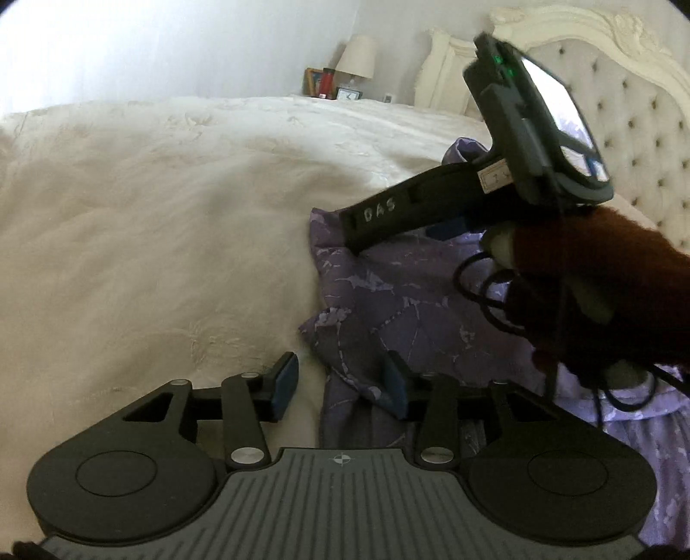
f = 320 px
Q: So how far is pixel column 104, row 132 from pixel column 462, row 51? (Unit: mm) A rough figure will do.
A: 1612
Q: So how far is pixel column 421, row 84 from the cream bed near column 151, row 224? (Unit: mm) A rough figure will do.
A: 1687
Q: So how far is pixel column 140, row 263 from pixel column 129, row 126? (Unit: mm) A rough figure will do.
A: 289
